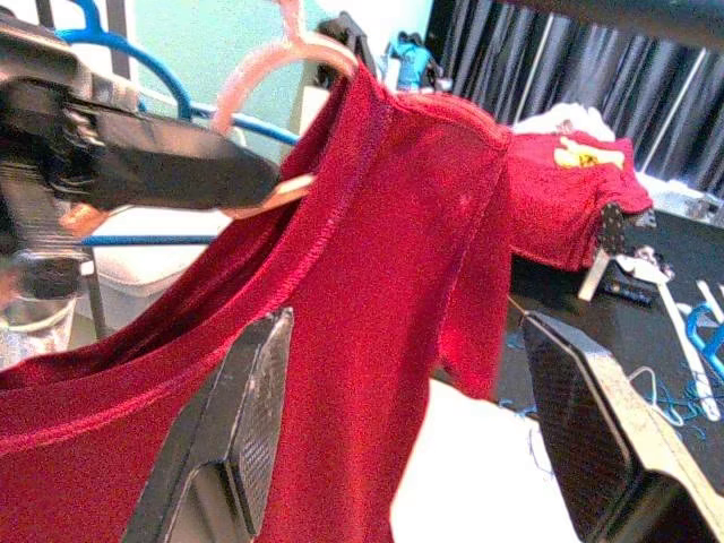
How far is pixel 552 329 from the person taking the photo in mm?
96

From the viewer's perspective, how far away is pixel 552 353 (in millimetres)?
94

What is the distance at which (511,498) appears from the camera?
87.2 cm

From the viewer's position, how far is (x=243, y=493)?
72 millimetres

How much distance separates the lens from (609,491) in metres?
0.070

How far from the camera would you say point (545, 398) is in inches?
3.73

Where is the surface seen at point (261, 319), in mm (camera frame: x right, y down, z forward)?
(-22, 12, 100)

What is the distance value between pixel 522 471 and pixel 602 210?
656 millimetres

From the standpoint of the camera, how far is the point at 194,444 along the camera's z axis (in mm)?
69

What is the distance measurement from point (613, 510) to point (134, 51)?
0.661 feet

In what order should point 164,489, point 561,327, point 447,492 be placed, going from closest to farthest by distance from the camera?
point 164,489 < point 561,327 < point 447,492

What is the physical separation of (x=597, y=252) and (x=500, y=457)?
0.649 m

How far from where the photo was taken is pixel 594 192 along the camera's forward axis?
119.6 cm

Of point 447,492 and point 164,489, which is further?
point 447,492

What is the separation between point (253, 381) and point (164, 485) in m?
0.021

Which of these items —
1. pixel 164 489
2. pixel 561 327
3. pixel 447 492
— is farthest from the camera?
pixel 447 492

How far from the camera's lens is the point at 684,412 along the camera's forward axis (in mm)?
1026

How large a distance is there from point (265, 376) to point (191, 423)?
1.7 centimetres

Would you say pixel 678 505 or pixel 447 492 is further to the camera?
pixel 447 492

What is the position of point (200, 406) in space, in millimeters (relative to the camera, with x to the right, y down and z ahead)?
(-27, 24, 76)

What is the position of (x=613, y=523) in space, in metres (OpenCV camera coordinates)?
(0.039, 0.040, 0.070)

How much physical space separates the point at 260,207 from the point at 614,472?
0.137 m
